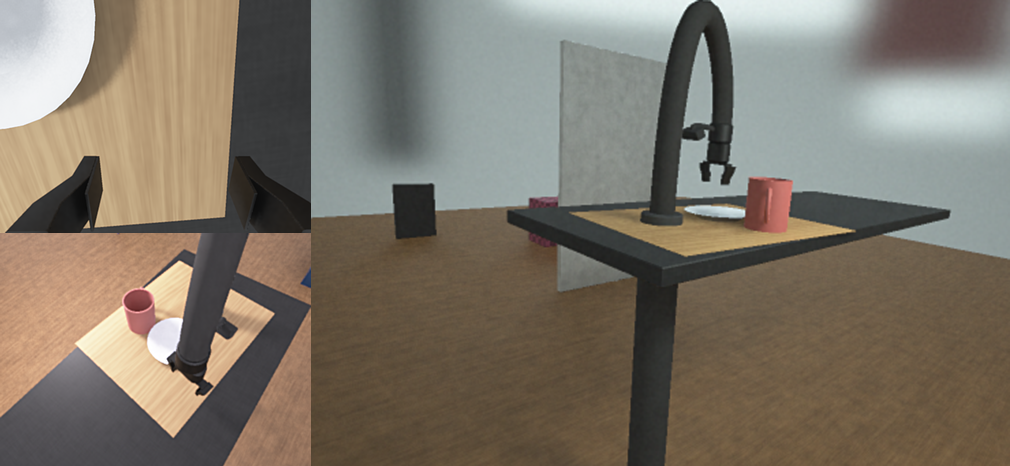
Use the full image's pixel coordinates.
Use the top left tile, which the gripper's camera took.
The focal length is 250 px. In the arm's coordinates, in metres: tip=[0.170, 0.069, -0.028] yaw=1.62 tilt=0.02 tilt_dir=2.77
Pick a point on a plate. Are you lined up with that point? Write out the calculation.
Plate: at (8, 59)
Spot straight below the gripper: (160, 119)
Offset right in the image ≈ -0.104 m
Offset up in the image ≈ 0.047 m
Image right, in the arm's axes = (cos(yaw), sin(yaw)) = (cos(1.62), sin(1.62)) = (-0.049, 0.999)
Image up, in the arm's axes = (-sin(yaw), cos(yaw)) = (-0.999, -0.049)
Move = offset right * image right + offset up * image up = -0.104 * (-0.049, 0.999) + 0.047 * (-0.999, -0.049) = (-0.042, -0.106) m
New position = tip + move = (0.170, 0.069) + (-0.042, -0.106) = (0.128, -0.037) m
Length of the move = sqrt((-0.042)^2 + (-0.106)^2) = 0.114 m
Lined up (within 0.02 m)? 0.114 >= 0.02, so no
